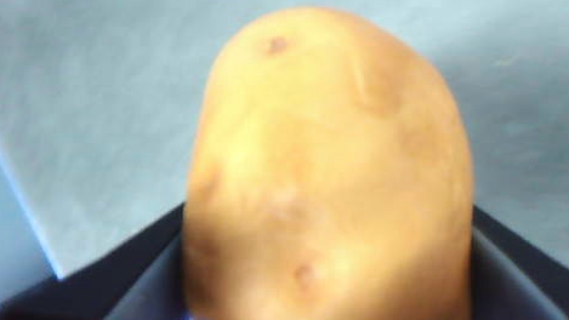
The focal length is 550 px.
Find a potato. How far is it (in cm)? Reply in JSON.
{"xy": [329, 206], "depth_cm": 8.5}
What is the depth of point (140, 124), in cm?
27.6
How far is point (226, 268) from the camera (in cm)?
8.8
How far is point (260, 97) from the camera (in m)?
0.095
